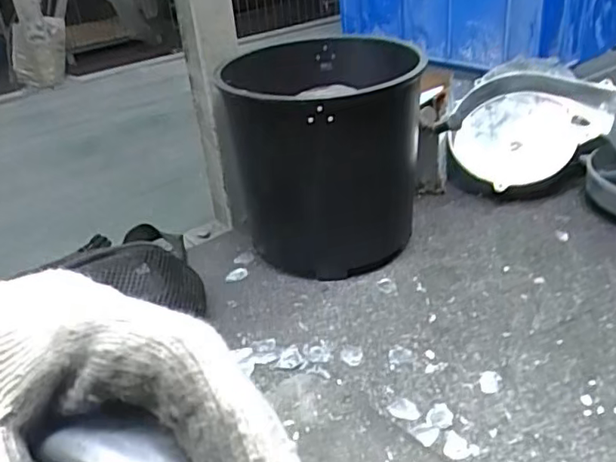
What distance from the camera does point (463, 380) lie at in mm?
423

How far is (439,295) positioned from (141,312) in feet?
1.256

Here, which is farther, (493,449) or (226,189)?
(226,189)

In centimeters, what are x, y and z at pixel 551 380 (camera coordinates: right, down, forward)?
(17.2, 10.6, 41.6)

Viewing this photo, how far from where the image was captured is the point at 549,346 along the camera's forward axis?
443 mm

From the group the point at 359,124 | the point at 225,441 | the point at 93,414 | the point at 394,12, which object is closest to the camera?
the point at 225,441

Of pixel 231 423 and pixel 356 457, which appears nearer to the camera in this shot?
pixel 231 423

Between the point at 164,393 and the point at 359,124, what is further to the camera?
the point at 359,124

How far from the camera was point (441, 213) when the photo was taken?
2.090 feet

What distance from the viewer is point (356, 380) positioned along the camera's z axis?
0.433 meters

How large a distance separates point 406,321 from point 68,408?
0.354m

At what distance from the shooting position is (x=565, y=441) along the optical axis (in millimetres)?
369

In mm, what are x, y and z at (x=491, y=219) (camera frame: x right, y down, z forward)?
(192, -12, 616)

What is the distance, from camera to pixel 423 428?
0.389 meters

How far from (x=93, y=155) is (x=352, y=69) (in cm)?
53.3

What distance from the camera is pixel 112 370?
159 mm

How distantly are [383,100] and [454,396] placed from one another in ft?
0.754

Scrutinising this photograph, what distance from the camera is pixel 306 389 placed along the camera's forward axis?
1.269 ft

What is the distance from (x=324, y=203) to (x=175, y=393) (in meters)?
0.389

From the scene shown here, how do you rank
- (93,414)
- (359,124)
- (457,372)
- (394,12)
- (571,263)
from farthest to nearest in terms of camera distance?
(394,12)
(571,263)
(359,124)
(457,372)
(93,414)

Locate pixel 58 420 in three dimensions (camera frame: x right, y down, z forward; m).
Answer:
(-0.074, 0.056, 0.175)

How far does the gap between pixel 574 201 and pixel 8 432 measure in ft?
1.985

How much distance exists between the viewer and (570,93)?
2.298ft
